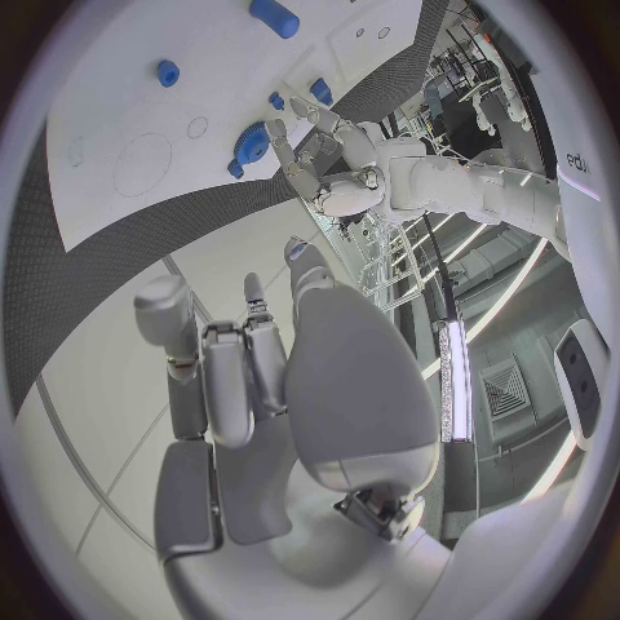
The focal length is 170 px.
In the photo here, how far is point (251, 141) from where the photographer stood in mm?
194

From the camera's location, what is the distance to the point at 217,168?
213mm

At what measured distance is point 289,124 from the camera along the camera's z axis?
237 mm

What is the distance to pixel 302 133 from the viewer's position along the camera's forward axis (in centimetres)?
29.8

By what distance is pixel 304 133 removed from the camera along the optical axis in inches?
11.85

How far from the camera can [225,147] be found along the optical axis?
188 millimetres
